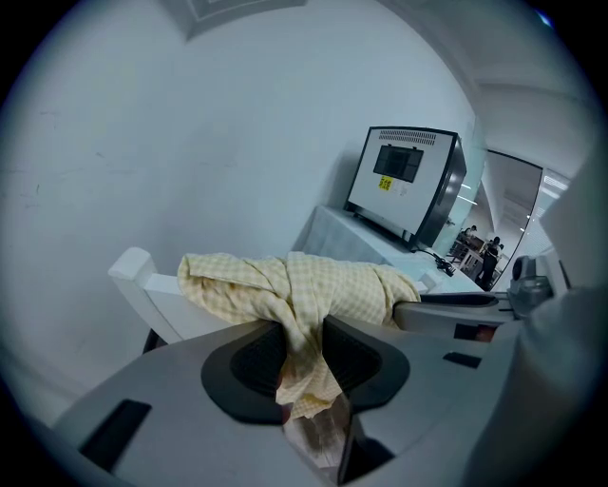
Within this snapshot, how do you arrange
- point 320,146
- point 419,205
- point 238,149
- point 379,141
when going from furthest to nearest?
point 320,146 > point 238,149 > point 379,141 > point 419,205

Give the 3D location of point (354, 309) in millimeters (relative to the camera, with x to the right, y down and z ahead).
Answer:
(42, 53, 108)

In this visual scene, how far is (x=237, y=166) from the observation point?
649mm

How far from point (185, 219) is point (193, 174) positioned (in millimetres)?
262

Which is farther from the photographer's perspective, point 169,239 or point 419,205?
point 169,239

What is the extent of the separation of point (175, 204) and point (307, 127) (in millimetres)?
838

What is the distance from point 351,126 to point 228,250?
106.7 cm

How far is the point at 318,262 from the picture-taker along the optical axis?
0.113 meters

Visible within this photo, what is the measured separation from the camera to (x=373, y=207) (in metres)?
0.611

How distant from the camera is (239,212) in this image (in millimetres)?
772

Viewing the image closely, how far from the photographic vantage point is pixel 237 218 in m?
0.783

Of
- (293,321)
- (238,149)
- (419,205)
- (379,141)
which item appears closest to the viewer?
(293,321)

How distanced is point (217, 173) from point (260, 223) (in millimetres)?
367

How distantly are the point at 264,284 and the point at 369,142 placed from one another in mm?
812

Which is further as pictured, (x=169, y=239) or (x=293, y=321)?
(x=169, y=239)

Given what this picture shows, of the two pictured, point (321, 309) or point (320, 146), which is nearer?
point (321, 309)

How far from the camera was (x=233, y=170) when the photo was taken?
0.653 meters

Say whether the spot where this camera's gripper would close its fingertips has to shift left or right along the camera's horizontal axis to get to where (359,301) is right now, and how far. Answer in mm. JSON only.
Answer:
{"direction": "right", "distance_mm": 38}

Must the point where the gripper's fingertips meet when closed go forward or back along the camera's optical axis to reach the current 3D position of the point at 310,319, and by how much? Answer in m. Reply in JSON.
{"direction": "back", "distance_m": 0.019}

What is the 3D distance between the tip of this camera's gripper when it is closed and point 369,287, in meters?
0.051

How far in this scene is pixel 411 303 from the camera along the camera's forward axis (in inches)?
4.50

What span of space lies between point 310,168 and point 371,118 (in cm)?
52.7

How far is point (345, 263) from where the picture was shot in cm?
12.2

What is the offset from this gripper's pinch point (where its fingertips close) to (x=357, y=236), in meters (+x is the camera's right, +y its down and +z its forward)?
(0.202, -0.086, 0.420)

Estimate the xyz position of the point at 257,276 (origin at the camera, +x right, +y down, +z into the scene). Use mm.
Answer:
(-32, 22, 98)

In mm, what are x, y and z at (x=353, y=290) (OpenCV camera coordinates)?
(41, 37, 109)

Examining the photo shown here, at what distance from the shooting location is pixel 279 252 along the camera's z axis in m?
0.975
